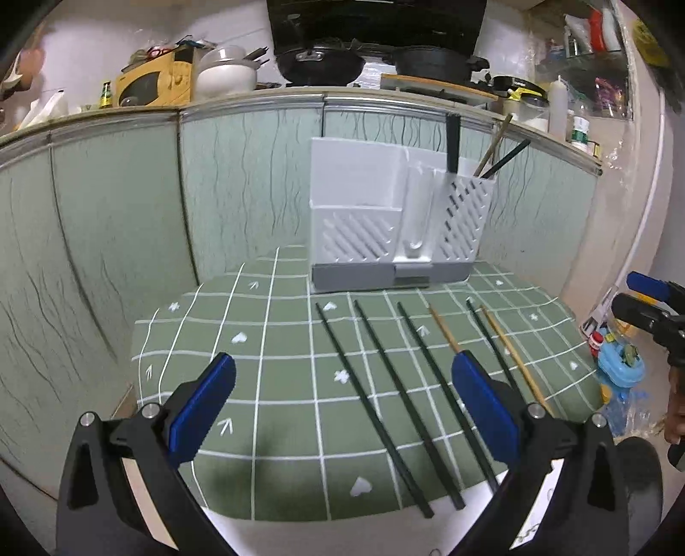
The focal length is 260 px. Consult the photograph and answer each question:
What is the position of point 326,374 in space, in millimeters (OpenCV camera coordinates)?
(-13, 80, 222)

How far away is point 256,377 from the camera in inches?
8.37

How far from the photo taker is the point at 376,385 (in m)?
0.215

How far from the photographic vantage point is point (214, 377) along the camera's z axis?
0.088 meters

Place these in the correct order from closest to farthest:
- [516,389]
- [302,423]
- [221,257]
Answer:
[302,423] < [516,389] < [221,257]

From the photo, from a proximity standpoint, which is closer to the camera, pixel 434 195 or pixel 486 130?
pixel 434 195

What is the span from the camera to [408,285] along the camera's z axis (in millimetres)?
344

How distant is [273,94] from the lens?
531 mm

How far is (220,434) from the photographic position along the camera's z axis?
159 millimetres

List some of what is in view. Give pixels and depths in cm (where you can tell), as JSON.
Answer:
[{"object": "blue toy", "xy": [620, 367]}, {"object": "white utensil holder", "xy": [385, 218], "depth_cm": 29.1}, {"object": "green checked table", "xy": [282, 385], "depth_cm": 20.9}]

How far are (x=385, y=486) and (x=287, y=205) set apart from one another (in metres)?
0.681

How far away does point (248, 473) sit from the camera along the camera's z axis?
13.7 cm

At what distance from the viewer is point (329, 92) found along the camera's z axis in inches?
20.91

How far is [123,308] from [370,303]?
62.3 centimetres

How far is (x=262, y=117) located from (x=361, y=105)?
0.838 feet

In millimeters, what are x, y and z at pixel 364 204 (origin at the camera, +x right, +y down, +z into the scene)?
(26, -92, 296)

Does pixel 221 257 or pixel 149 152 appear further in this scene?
pixel 221 257

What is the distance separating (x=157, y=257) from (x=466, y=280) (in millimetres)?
779
